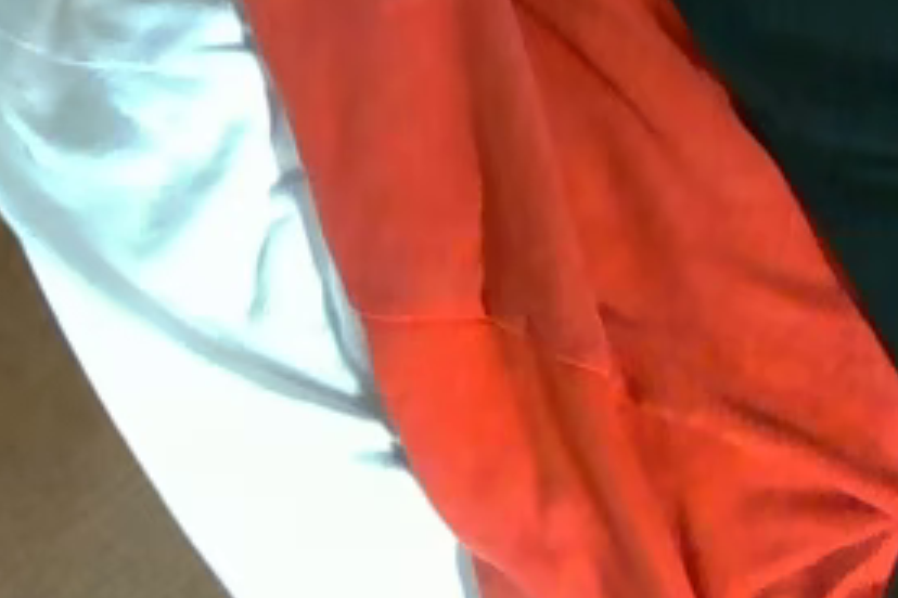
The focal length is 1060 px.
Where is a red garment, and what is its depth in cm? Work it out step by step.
Location: (678, 456)
Endpoints: (333, 246), (696, 63)
Span in pixels = √((696 − 333)² + (246 − 63)²) = 407 px
True span ≈ 8.5 cm
Depth = focal length × true span ÷ span in pixels = 1060 × 8.5 ÷ 407 = 22.1 cm
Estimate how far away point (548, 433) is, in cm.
22.4
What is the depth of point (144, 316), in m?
0.25
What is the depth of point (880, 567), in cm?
22.5
